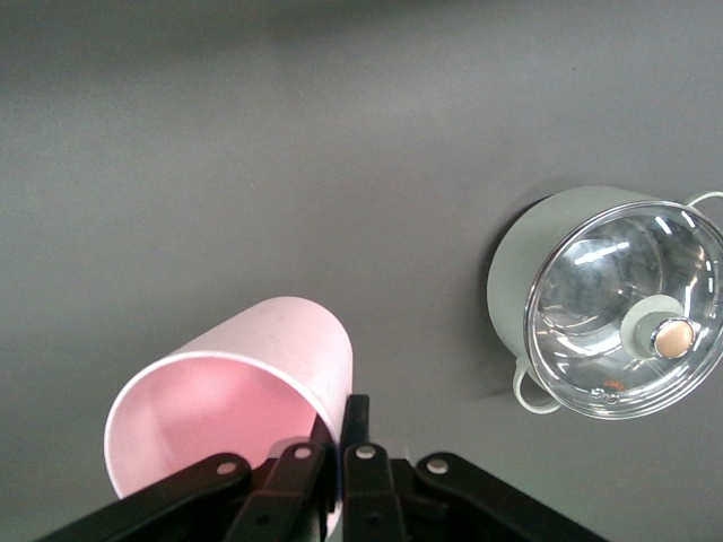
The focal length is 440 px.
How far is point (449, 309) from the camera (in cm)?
58.1
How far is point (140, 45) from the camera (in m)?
0.467
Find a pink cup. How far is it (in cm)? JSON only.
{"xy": [246, 386], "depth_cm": 26.4}
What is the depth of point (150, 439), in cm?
20.4
